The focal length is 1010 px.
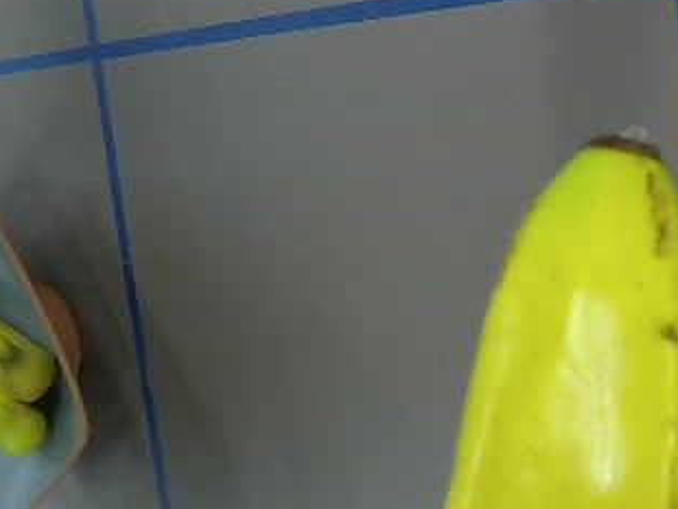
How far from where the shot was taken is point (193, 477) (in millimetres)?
690

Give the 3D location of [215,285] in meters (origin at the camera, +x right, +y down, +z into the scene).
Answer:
(-0.075, 0.018, 0.633)

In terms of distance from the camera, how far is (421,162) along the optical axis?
50.2 cm

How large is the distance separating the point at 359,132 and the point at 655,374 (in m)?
0.391

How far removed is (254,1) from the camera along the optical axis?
55.7cm

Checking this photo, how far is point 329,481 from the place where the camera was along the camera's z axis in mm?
600

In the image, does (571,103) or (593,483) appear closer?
(593,483)

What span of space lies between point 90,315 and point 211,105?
20.8 cm

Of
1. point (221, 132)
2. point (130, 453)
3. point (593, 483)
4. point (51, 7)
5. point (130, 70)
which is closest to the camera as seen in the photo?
point (593, 483)

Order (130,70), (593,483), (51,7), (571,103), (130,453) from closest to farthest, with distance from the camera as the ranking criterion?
(593,483), (571,103), (130,70), (51,7), (130,453)

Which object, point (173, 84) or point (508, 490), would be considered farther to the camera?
point (173, 84)

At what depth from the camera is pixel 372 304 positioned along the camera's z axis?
0.546 m

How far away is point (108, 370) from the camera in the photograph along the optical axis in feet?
2.397

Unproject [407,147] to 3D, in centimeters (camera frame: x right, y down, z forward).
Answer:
(3.5, -5.4, 50.6)

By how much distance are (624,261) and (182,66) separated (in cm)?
49.4

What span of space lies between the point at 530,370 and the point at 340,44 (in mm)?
393

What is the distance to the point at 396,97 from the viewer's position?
503mm

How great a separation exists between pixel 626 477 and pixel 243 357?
19.57 inches

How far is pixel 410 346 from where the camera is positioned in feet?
1.753

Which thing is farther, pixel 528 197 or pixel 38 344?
pixel 38 344

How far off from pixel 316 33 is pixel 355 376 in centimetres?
18.9

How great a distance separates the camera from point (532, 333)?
15.2cm

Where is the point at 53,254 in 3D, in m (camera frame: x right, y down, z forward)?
(-0.202, -0.001, 0.748)
